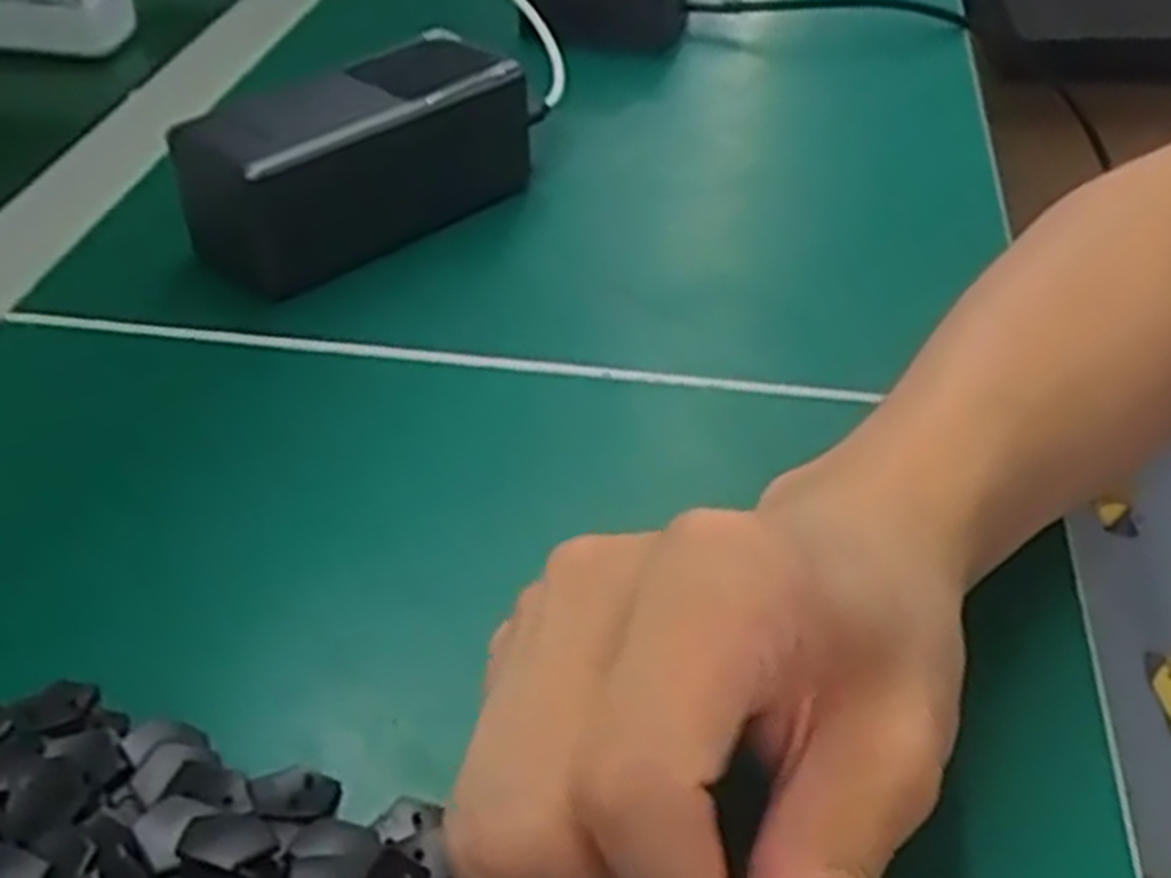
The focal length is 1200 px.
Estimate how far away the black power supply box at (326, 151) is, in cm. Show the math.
Opposite edges: (185, 222), (529, 107)
Real span ≈ 13.9 cm
Span in the image = √((529 - 185)² + (222 - 107)²) = 363 px
Distance = focal length × real span / span in the image = 1200 × 13.9 / 363 = 46.0 cm
